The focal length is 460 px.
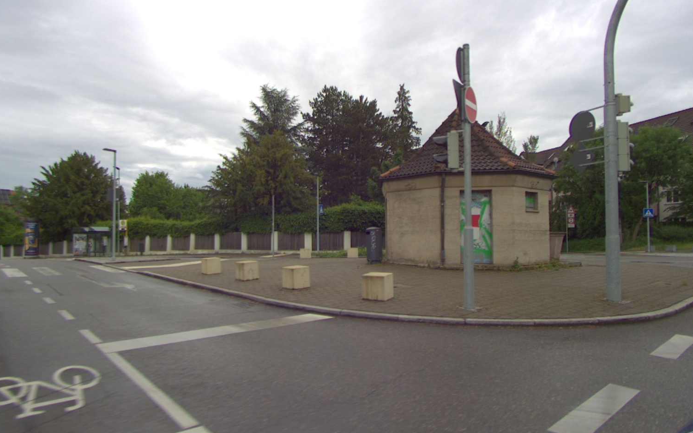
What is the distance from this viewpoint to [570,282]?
34.3 ft

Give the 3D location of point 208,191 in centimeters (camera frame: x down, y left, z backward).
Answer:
(-195, 1104, -3601)

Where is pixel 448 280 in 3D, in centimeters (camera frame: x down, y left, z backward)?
(138, -227, -1054)

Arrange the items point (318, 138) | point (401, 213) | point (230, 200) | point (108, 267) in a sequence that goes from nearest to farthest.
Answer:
point (401, 213)
point (108, 267)
point (230, 200)
point (318, 138)

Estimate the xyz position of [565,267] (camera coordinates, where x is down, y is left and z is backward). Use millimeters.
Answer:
(1368, -6010, -13205)

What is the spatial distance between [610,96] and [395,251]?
6983 mm

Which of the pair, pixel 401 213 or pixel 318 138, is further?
pixel 318 138

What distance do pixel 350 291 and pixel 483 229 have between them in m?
5.34

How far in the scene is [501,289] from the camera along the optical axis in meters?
9.31

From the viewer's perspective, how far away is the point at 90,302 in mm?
8473

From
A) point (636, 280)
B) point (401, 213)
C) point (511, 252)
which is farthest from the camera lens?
point (401, 213)

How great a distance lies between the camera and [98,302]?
27.8ft

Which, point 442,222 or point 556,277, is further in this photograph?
point 442,222

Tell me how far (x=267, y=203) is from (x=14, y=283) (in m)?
22.5

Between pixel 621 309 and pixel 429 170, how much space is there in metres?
6.30

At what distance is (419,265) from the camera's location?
42.8 feet

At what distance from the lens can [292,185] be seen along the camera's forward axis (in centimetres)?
3169

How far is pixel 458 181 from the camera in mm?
12662

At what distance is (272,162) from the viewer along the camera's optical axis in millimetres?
34696

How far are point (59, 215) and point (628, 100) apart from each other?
49310 millimetres

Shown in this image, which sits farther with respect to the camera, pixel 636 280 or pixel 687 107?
pixel 687 107

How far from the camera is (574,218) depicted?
4474cm

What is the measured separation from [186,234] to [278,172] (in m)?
10.7
